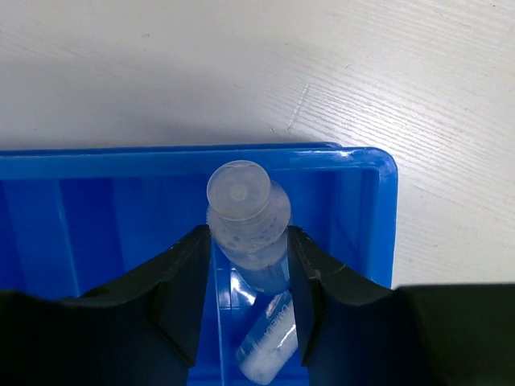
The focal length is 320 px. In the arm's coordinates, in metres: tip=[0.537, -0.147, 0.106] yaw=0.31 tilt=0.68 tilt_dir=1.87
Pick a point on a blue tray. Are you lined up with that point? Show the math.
Blue tray: at (86, 215)
Spot straight below the gripper: (247, 231)
Gap right in the image ≈ -0.102 m
Gap up in the image ≈ -0.003 m
Image right, in the arm's axes = (cos(yaw), sin(yaw)) = (cos(0.31), sin(0.31)) = (0.952, 0.305)
Image up, in the arm's axes = (-sin(yaw), cos(yaw)) = (-0.305, 0.952)
Move = gap right · image right + gap up · image up = -0.102 · (0.952, 0.305) + (-0.003) · (-0.305, 0.952) = (-0.096, -0.034) m
Target = tip + move = (0.537, -0.147) + (-0.096, -0.034) = (0.441, -0.181) m
Length of the move = √((-0.096)² + (-0.034)²) = 0.102 m
Lined up (within 0.02 m)? 0.102 ≥ 0.02, so no
